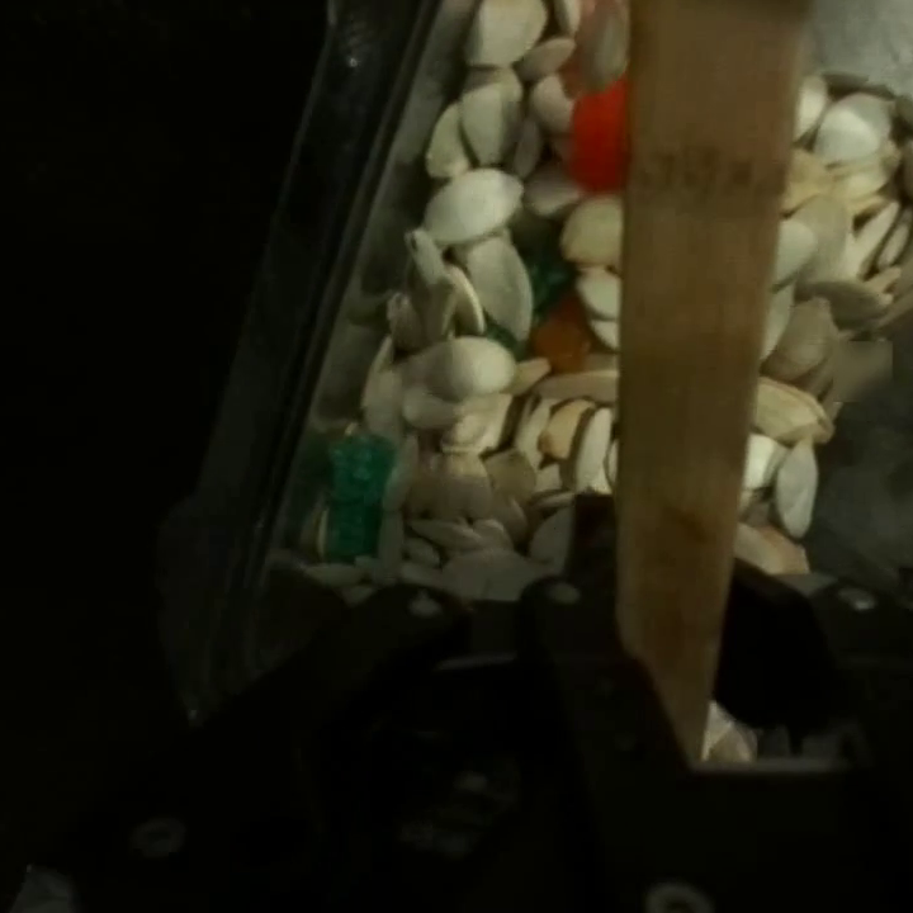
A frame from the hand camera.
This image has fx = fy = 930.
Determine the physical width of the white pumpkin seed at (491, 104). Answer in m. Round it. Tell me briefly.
roughly 0.01 m

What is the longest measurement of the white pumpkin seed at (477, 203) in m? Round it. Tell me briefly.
Somewhere around 0.02 m.

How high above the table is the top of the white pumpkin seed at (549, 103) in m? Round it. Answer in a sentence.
Its top is 0.03 m up.

